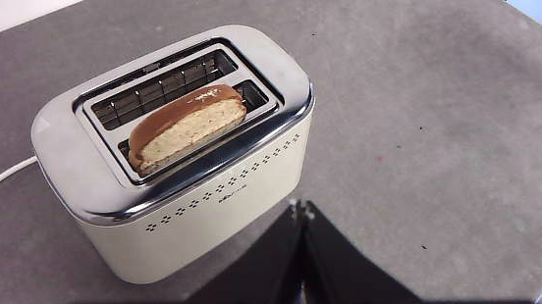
1. How much is the width of the toaster at pixel (x=149, y=224) in mm?
255 mm
2. What does the bread at pixel (x=190, y=121) measure lengthwise in mm?
103 mm
3. How far from the camera would you say the bread at pixel (x=190, y=121) is in mm?
363 mm
